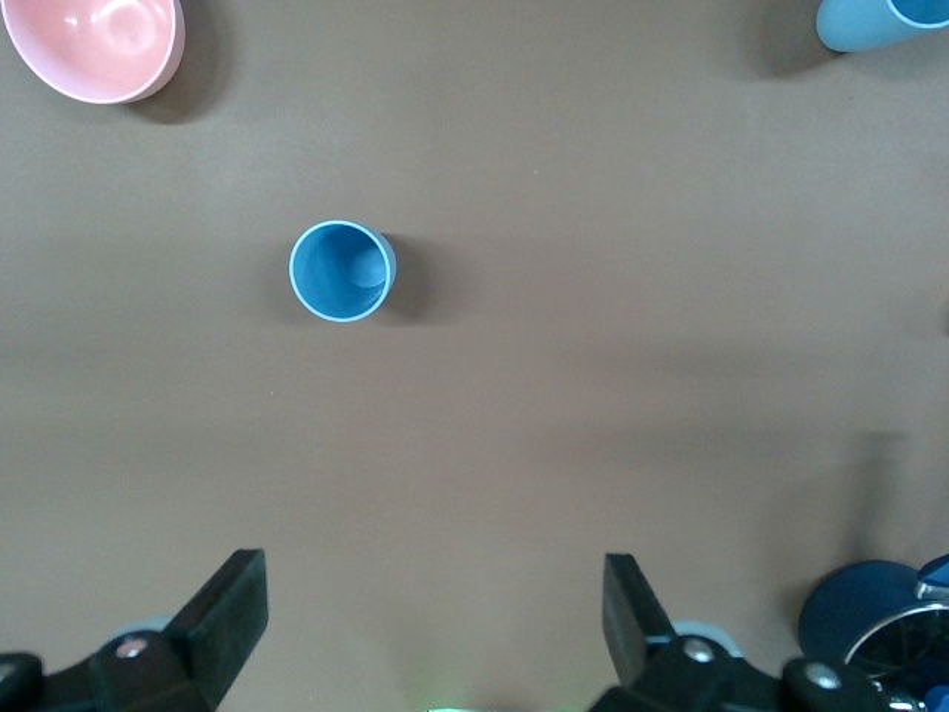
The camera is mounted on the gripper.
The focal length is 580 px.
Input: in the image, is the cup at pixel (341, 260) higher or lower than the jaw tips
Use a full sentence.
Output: The cup at pixel (341, 260) is higher in the image.
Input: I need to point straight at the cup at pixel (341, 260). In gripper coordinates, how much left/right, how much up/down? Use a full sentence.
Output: The in-plane displacement from the gripper axis to the cup at pixel (341, 260) amounts to 11.5 centimetres to the left and 10.8 centimetres up.
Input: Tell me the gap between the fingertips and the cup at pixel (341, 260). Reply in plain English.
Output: Straight-line range from the fingertips to the cup at pixel (341, 260): 42.7 centimetres.
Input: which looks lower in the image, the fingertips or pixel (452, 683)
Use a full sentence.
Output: Pixel (452, 683) is lower in the image.
